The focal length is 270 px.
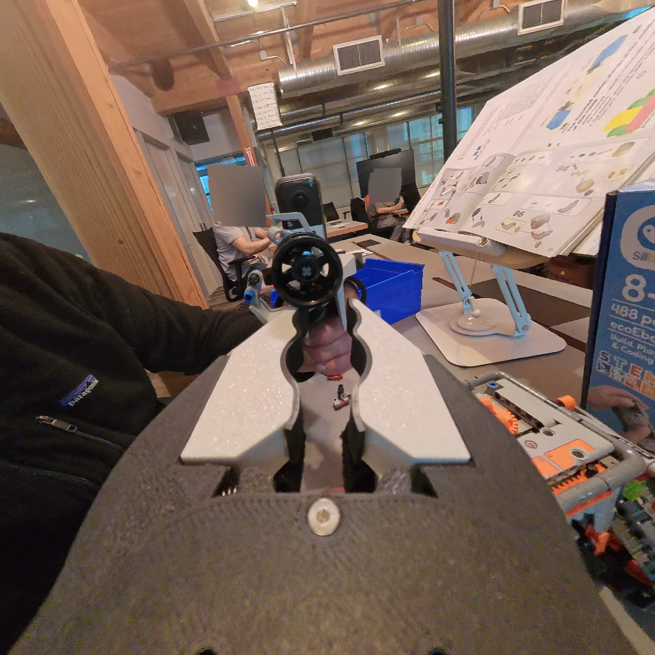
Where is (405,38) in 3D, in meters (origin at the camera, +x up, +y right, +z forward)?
(3.826, 1.037, 3.641)

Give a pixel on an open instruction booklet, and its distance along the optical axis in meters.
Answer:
[531,170], 0.335 meters

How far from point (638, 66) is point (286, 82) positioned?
4.591 metres

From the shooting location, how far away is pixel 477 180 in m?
0.421

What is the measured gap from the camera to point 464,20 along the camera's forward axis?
12.970 ft

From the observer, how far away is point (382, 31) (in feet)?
12.192

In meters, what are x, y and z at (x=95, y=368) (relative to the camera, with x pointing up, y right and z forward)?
(-0.050, -0.282, 0.334)

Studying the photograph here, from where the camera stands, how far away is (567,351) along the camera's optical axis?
15.32 inches

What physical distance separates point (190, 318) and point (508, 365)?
0.495 metres

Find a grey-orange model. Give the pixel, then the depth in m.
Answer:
[552,436], 0.157 m

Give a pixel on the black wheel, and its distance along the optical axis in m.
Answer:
(306,274), 0.118 m

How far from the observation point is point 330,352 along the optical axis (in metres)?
0.259

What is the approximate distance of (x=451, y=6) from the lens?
86.4cm

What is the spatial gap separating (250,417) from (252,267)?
2526 mm

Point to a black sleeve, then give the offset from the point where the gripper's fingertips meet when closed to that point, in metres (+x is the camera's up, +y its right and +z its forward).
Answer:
[106, 319], offset (-0.004, -0.300, 0.220)

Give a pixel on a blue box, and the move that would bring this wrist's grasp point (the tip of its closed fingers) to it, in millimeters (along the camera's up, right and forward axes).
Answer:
(624, 301), offset (6, 234, 65)

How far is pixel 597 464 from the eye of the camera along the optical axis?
0.144 m

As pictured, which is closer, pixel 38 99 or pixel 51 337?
pixel 51 337

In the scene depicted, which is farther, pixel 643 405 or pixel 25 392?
pixel 25 392

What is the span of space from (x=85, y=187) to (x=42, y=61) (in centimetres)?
22.9

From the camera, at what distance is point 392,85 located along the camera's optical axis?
15.364 ft
